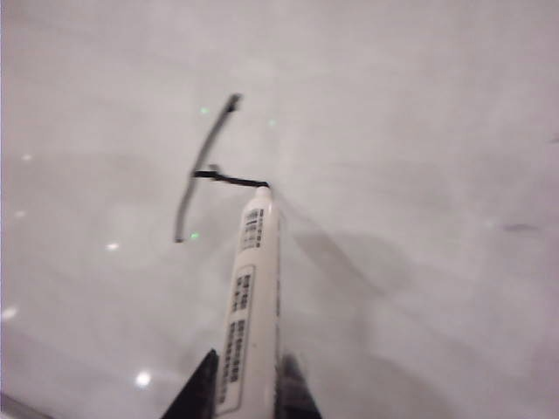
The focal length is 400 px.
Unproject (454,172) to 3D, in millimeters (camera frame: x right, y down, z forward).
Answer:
(63, -13, 149)

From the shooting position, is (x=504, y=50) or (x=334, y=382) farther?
(x=334, y=382)

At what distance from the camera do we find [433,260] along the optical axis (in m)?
0.16

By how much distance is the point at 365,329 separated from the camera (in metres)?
0.18

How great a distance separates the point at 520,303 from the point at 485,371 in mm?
36

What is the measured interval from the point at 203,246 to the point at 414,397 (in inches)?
4.82

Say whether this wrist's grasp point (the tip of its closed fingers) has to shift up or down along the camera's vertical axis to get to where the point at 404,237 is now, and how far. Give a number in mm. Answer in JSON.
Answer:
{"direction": "up", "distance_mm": 25}

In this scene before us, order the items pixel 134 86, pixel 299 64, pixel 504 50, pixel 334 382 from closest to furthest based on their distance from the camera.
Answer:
pixel 504 50
pixel 299 64
pixel 134 86
pixel 334 382

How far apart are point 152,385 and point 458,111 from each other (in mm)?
219

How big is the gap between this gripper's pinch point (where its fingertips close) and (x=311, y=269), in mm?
87

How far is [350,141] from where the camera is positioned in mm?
156

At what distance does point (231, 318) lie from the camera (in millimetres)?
101

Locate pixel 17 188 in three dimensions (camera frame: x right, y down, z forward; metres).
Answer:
(-0.144, -0.011, 0.215)

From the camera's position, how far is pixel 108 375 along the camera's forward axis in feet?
0.80

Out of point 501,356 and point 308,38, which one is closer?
point 308,38

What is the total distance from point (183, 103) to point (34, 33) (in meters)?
0.08

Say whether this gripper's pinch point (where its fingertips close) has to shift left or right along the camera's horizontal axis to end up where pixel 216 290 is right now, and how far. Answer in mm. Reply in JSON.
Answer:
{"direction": "left", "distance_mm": 25}

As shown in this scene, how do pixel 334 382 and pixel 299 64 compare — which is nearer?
pixel 299 64

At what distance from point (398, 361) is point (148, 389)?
14.9cm

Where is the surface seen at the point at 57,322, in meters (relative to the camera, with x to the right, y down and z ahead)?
(-0.138, 0.069, 0.242)

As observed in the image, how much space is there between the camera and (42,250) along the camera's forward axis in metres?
0.23

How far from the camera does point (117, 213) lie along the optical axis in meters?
0.20

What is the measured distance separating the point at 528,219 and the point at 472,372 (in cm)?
7.3

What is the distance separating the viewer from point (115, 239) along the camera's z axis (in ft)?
0.68

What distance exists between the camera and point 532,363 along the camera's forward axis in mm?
165

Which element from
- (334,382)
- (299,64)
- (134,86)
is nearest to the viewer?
(299,64)

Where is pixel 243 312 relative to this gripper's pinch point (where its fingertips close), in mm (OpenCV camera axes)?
(-2, -10, 5)
